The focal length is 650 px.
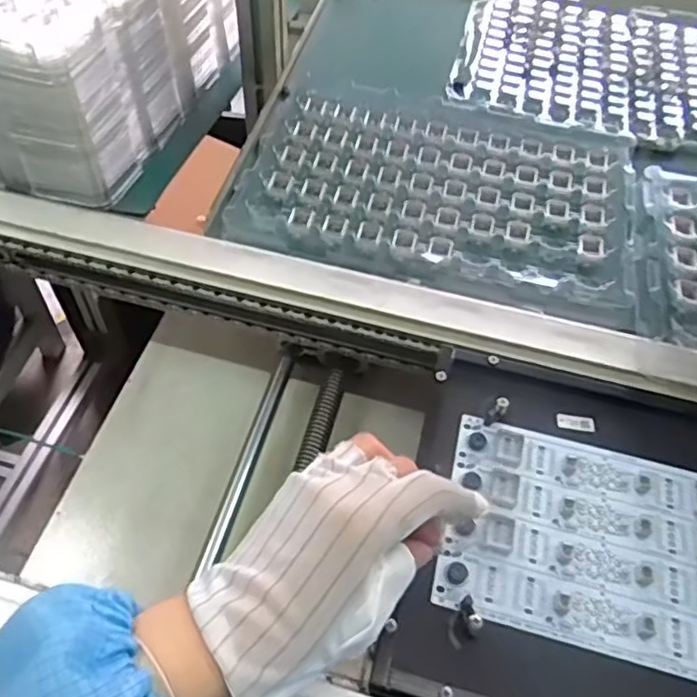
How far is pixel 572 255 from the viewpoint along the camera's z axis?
52.8 cm

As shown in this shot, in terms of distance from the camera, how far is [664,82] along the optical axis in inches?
26.17

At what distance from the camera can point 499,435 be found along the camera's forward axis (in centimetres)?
45.4

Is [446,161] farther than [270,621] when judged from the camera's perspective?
Yes

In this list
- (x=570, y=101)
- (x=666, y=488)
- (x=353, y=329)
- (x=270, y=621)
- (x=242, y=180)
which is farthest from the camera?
(x=570, y=101)

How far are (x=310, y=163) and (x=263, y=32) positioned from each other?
159 mm

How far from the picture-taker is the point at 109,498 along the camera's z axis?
538mm

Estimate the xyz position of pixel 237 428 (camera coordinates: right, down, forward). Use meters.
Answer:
(-0.095, 0.068, 0.560)

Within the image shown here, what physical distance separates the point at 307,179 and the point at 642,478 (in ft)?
1.175

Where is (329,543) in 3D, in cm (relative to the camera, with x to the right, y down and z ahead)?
(-0.8, 8.4, 28.5)

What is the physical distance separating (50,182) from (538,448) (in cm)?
45.2

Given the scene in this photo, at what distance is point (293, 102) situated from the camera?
619mm

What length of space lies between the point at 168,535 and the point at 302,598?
0.287 metres

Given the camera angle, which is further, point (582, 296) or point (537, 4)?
point (537, 4)

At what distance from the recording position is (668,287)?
505mm

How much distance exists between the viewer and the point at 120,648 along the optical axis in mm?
262

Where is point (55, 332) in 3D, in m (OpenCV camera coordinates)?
(-0.608, -0.034, 1.335)

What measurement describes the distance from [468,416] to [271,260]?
7.93 inches

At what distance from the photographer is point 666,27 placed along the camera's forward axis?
72.1 cm

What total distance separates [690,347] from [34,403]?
123.2 cm

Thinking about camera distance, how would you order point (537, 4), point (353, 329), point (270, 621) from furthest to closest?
point (537, 4) > point (353, 329) > point (270, 621)

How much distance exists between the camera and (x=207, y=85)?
682mm

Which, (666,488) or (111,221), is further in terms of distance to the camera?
(111,221)
